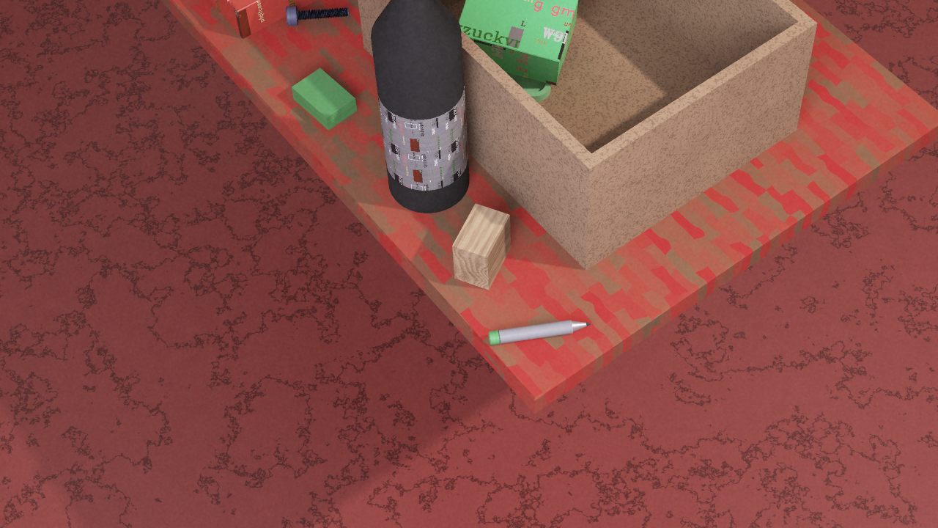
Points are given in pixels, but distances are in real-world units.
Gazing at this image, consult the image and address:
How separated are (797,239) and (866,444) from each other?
1.170 ft

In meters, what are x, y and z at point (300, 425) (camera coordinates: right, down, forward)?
(-0.239, 0.229, 2.378)

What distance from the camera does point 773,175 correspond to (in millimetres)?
1805

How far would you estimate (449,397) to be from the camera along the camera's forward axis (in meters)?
2.40

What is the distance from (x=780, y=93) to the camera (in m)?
1.75

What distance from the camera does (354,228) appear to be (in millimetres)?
2575

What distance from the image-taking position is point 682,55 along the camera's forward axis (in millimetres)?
1904

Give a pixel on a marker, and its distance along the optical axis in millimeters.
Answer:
[535,331], 1686 millimeters

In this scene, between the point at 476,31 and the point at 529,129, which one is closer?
the point at 529,129

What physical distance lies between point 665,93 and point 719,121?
173 millimetres

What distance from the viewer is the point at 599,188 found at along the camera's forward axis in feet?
5.38

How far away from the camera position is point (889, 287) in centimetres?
247.8

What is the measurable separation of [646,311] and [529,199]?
0.572ft

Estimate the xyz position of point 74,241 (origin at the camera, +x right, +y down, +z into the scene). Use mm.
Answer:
(-608, -34, 2579)

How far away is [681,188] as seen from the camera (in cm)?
175.6

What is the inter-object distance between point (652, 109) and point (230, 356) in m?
0.86

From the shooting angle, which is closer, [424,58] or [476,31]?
[424,58]

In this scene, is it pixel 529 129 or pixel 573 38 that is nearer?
pixel 529 129
